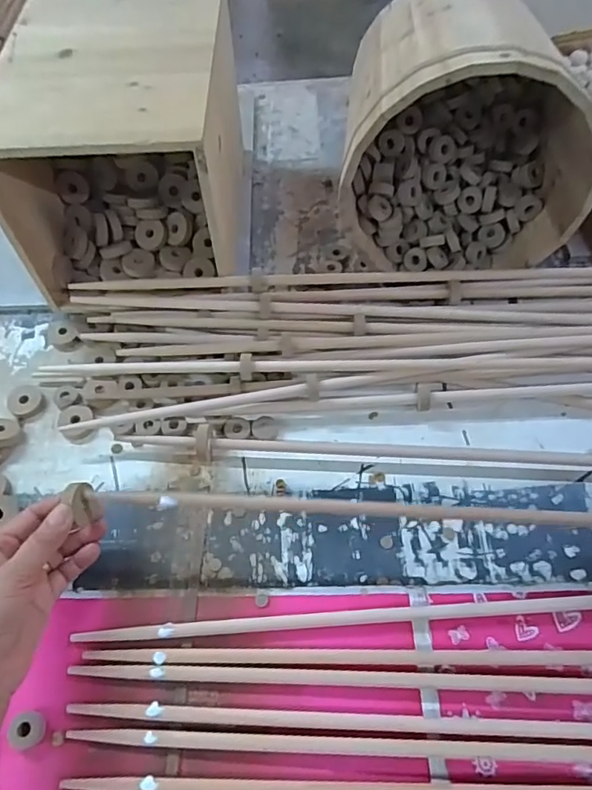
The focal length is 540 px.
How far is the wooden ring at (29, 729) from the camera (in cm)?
40.4
